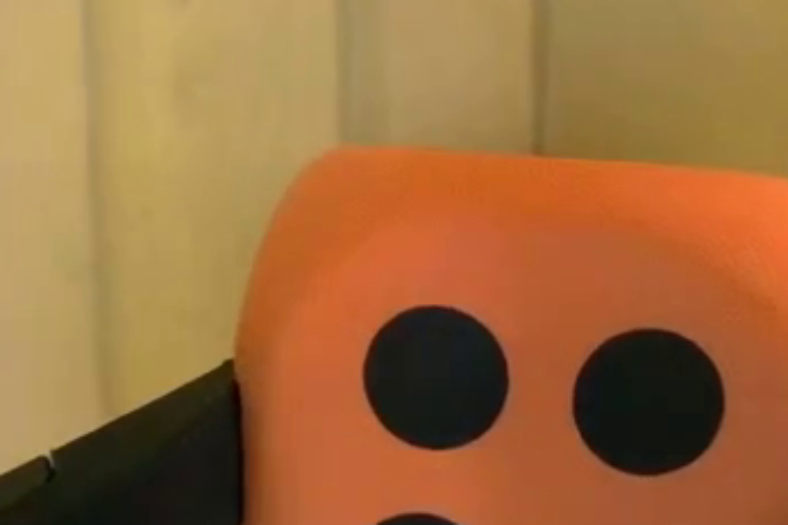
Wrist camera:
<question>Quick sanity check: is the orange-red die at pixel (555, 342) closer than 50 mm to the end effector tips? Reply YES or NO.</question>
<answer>YES</answer>
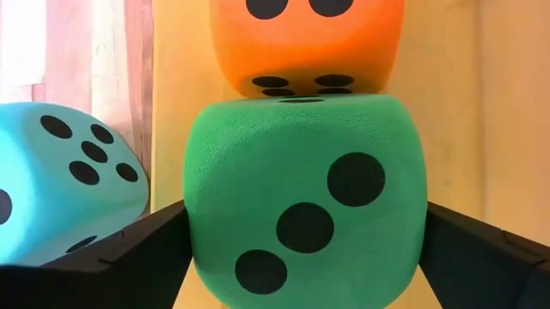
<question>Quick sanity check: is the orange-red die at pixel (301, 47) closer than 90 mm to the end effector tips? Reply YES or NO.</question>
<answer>YES</answer>
